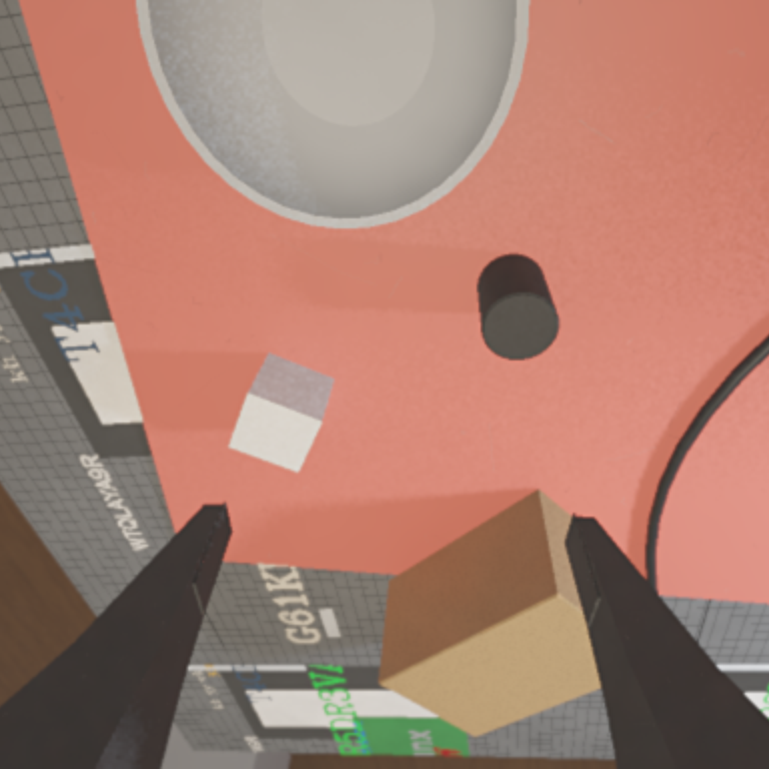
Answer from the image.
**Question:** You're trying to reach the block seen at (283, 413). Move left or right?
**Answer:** I'm going with left.

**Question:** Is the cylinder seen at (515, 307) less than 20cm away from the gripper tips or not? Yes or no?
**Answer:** Yes

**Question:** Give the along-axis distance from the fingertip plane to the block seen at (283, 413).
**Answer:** Roughly 6.4cm.

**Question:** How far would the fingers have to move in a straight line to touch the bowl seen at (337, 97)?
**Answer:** That's about 13.1cm.

